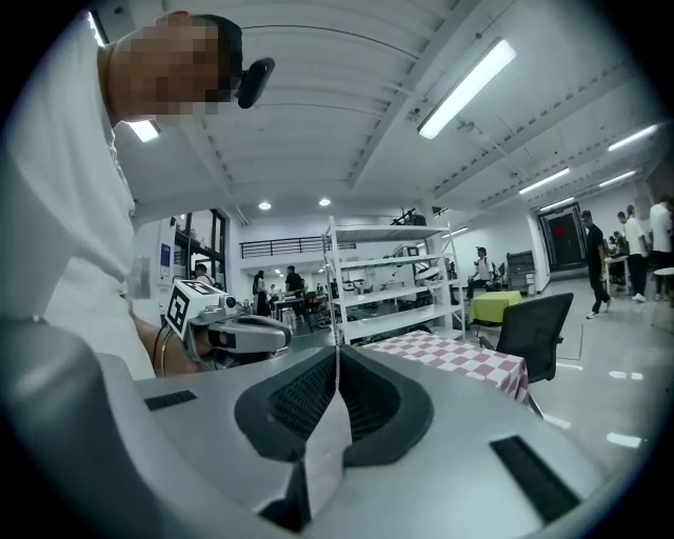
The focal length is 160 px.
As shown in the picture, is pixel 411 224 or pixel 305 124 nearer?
pixel 305 124

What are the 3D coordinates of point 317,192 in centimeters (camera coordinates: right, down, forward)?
(-32.5, -124.4, 239.5)

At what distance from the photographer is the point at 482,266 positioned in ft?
9.498

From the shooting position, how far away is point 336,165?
209.5 cm

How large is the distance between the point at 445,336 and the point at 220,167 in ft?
13.168

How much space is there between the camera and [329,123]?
136.5 cm

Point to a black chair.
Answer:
(537, 321)

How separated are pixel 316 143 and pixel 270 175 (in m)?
0.860

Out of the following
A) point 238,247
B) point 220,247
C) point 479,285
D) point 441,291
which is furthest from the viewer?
point 238,247

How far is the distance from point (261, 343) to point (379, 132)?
6.960 feet

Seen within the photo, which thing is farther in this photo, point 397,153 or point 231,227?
point 231,227

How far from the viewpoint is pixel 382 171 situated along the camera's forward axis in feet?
7.557

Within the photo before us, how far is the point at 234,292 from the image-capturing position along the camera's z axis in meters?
6.007

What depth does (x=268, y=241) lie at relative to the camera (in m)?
7.106

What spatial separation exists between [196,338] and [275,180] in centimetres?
262.9

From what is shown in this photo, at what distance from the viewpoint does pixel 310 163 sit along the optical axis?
6.526ft

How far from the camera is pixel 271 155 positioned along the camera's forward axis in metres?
1.686

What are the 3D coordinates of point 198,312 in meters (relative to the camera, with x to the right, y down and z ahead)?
(-0.195, 0.060, 0.177)
